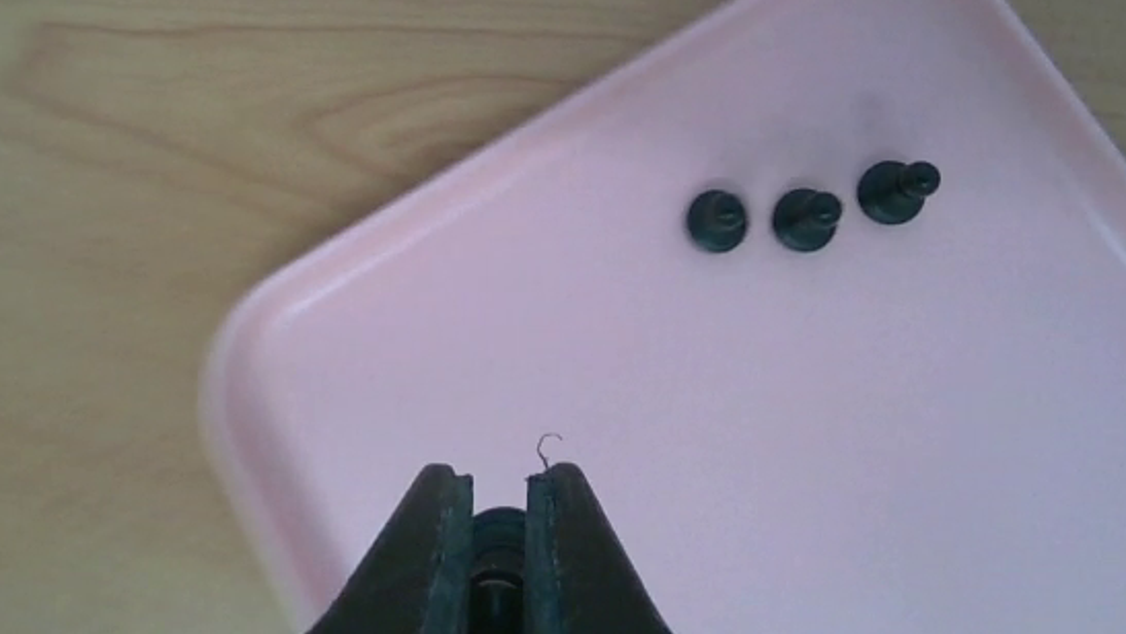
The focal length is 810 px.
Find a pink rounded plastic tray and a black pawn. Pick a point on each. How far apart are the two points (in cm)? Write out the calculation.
Pink rounded plastic tray: pixel (867, 453), depth ≈ 19.2 cm
Black pawn: pixel (894, 190), depth ≈ 18.8 cm
Gap in the image plane ≈ 6.3 cm
Depth gap = 19.2 − 18.8 = 0.4 cm
Distance = √(gap in the image plane² + depth gap²) = √(6.3² + 0.4²) = 6.3 cm
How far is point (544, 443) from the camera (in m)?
0.200
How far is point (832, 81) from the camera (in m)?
0.203
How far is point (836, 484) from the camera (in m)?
0.192
